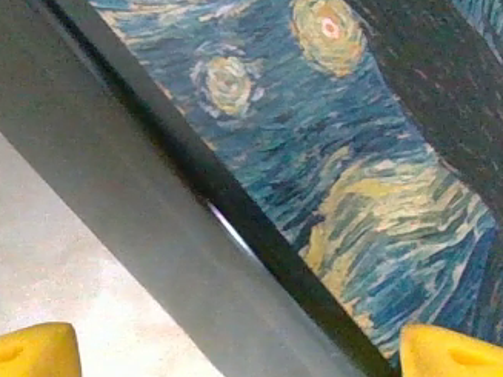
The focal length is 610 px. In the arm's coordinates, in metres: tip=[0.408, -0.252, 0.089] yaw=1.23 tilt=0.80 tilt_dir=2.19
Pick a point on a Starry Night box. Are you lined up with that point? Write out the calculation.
Starry Night box: at (356, 39)
Spot straight below the gripper: (84, 308)
Offset right in the picture ≈ 0.019 m
Offset up in the picture ≈ 0.052 m
Picture right, in the arm's axes = (cos(yaw), sin(yaw)) = (cos(1.23), sin(1.23)) = (0.334, 0.942)
Picture up, in the arm's axes = (-sin(yaw), cos(yaw)) = (-0.942, 0.334)
Move = offset right × picture right + offset up × picture up = 0.019 × (0.334, 0.942) + 0.052 × (-0.942, 0.334) = (-0.043, 0.035) m
Target = tip + move = (0.408, -0.252) + (-0.043, 0.035) = (0.365, -0.217) m
Length of the move = √((-0.043)² + 0.035²) = 0.055 m
Lined up (within 0.02 m)? 0.055 ≥ 0.02, so no
